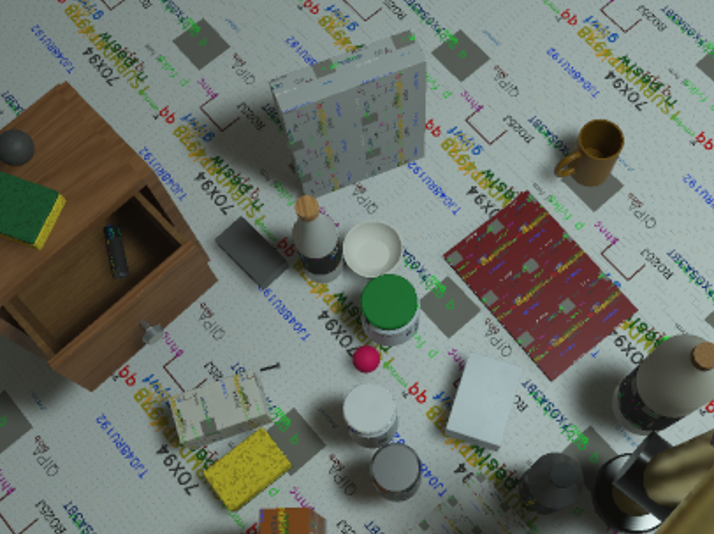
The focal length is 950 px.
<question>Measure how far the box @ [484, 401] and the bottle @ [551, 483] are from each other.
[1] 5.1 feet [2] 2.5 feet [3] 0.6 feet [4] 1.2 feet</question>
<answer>[3] 0.6 feet</answer>
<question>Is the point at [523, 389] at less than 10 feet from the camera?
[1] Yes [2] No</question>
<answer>[1] Yes</answer>
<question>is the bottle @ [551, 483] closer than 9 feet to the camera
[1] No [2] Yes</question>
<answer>[2] Yes</answer>
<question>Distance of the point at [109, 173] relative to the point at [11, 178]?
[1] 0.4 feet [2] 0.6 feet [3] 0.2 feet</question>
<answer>[1] 0.4 feet</answer>
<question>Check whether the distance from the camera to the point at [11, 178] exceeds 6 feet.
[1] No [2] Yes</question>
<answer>[1] No</answer>
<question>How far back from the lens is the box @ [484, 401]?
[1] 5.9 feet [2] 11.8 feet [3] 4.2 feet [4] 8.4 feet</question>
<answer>[3] 4.2 feet</answer>
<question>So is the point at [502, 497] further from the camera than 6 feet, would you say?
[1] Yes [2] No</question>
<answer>[2] No</answer>
